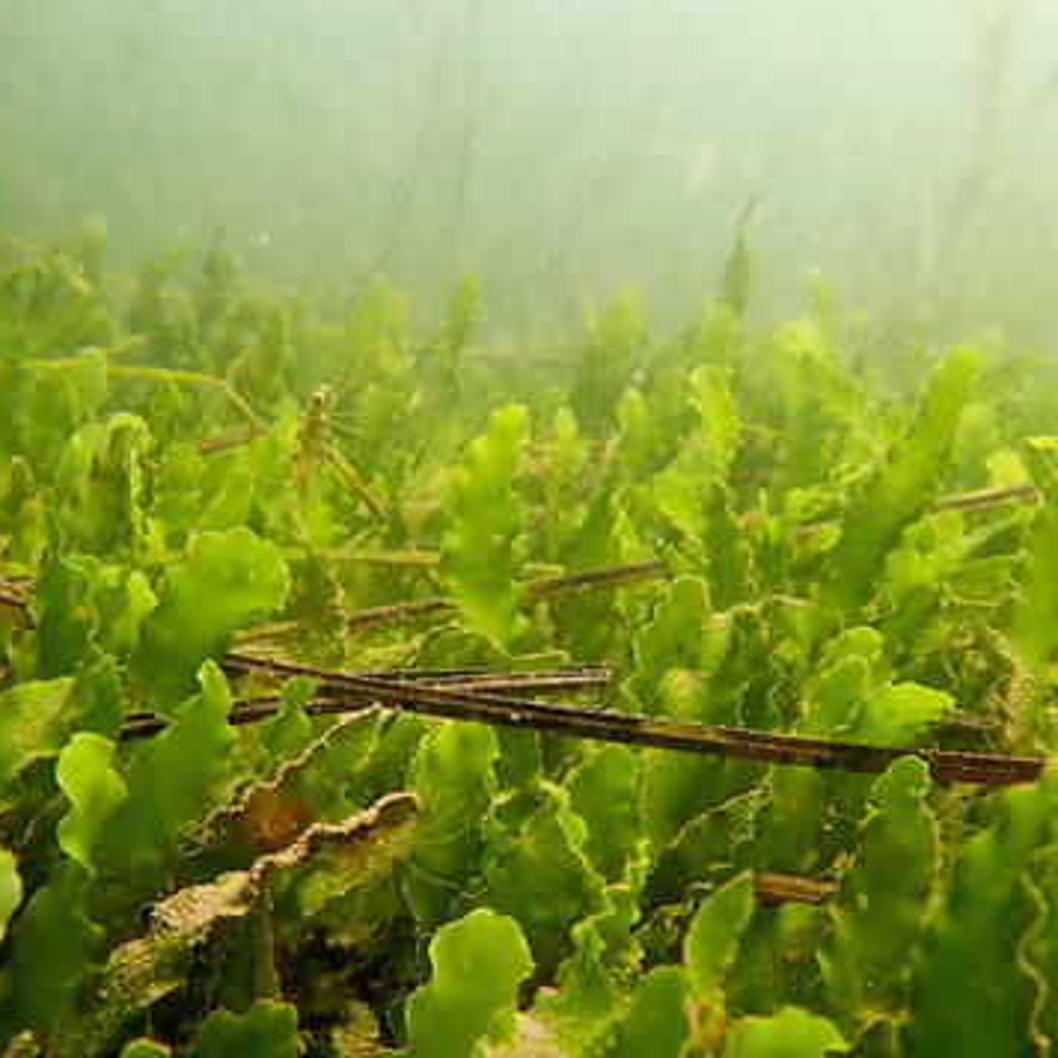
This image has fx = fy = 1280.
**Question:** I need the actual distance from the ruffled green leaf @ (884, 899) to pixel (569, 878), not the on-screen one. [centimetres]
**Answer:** ~5.3cm.

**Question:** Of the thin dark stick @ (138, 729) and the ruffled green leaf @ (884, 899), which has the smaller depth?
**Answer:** The ruffled green leaf.

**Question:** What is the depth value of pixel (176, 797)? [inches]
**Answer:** ~8.8in.

